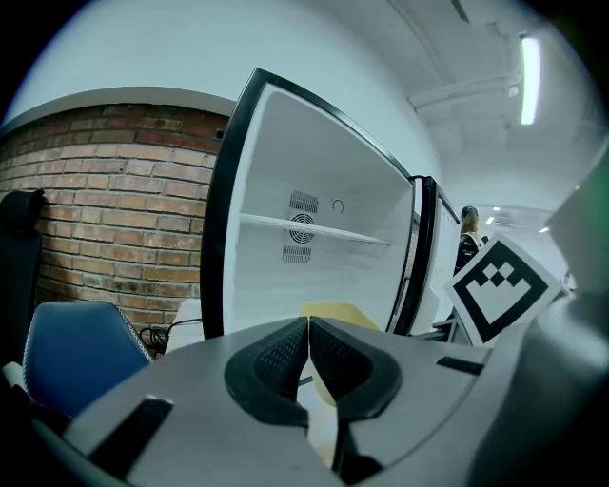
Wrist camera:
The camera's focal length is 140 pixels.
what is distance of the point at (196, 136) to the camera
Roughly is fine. ~0.38m
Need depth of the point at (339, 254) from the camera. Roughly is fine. ~0.49m
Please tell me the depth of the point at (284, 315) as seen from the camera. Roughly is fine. ~0.42m
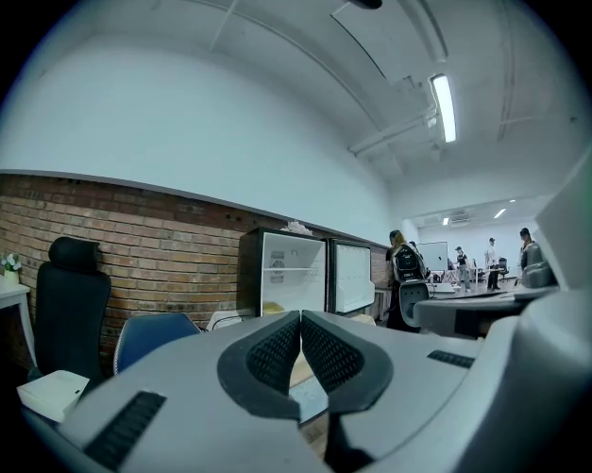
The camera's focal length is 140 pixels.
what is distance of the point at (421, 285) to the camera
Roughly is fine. ~1.21m
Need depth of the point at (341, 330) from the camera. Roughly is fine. ~0.07m
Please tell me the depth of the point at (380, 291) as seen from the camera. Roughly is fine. ~2.03m
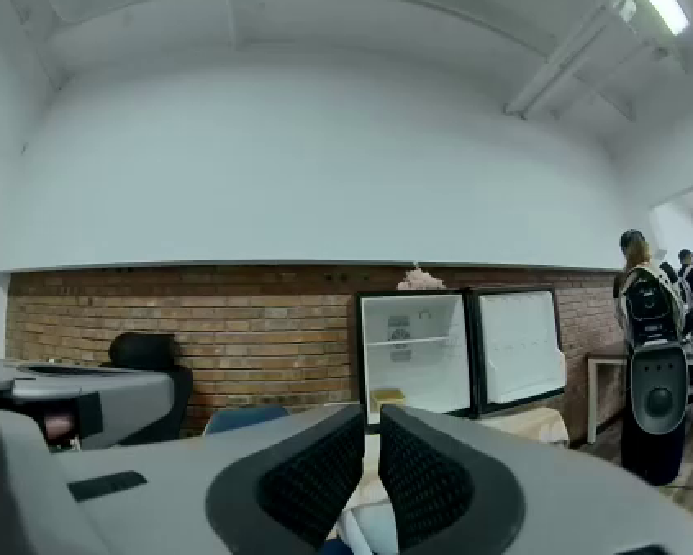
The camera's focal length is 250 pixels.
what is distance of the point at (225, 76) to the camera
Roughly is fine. ~1.35m
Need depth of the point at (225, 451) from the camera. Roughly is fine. ~0.06m
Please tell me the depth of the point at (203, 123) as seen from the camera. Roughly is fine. ~1.26m
